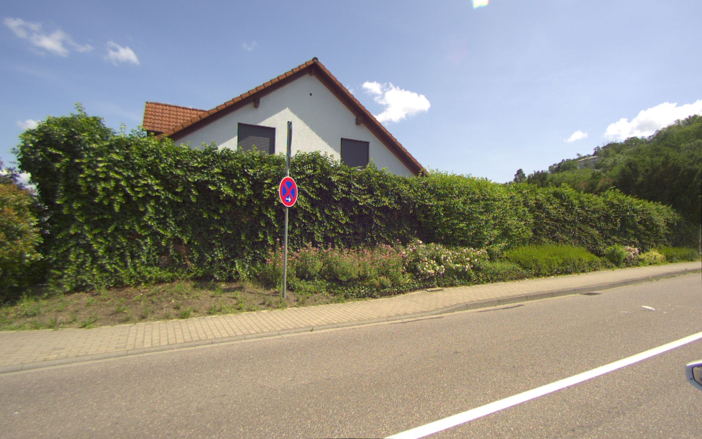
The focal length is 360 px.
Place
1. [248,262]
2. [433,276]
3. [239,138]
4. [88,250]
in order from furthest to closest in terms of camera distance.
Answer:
[239,138]
[433,276]
[248,262]
[88,250]

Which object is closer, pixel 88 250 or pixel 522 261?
pixel 88 250

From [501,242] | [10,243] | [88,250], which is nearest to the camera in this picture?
[10,243]

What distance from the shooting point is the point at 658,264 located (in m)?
15.7

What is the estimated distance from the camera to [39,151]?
250 inches

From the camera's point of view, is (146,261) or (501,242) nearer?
(146,261)

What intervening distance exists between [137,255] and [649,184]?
25793mm

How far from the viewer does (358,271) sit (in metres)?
8.30

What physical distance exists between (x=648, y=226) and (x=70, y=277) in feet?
75.7

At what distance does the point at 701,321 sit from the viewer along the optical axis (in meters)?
5.99

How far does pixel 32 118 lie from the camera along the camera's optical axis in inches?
258

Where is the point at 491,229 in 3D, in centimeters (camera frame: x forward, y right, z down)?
(1163, 444, 22)

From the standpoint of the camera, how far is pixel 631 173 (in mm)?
21724

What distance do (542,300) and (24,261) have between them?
1028 cm

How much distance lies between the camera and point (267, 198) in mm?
8432

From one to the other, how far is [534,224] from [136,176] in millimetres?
12974

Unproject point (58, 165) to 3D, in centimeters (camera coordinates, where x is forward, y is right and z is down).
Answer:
(651, -534, -98)

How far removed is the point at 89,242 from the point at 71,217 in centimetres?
53

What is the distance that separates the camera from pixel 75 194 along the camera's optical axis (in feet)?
22.1

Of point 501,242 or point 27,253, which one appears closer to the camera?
point 27,253

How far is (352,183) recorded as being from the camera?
9.52 meters

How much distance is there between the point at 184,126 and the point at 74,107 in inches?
237

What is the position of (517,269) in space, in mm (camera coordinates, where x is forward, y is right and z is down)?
(10858, 4927, 1375)
